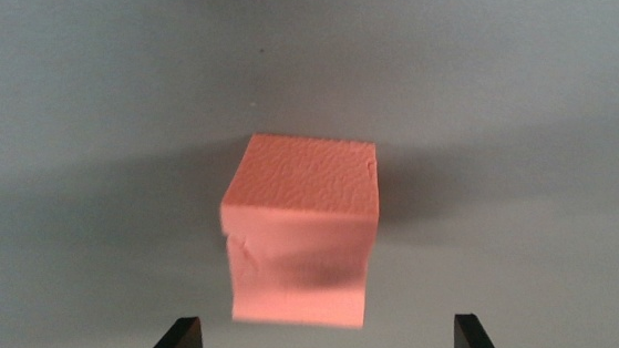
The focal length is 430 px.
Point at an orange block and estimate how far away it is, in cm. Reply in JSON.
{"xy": [301, 198], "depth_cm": 17.5}
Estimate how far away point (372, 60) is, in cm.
19.3
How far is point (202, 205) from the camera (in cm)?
23.7
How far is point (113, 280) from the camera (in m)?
0.269
